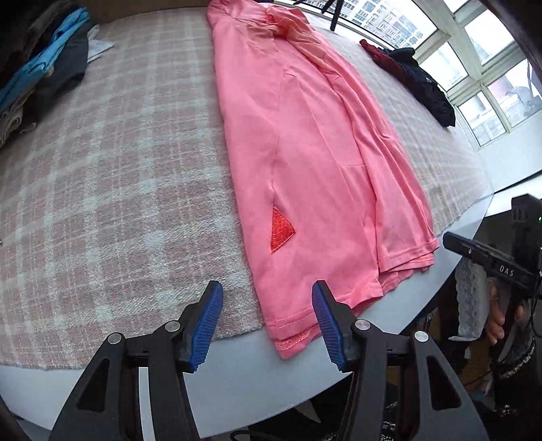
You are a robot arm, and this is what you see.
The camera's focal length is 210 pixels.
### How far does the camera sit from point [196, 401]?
10.3 centimetres

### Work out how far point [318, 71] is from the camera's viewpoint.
22.4 centimetres

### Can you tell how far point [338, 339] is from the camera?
6.8 centimetres

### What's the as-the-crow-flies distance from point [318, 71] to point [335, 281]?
27.3 centimetres

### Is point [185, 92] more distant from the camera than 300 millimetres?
No

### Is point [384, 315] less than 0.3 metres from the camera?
Yes

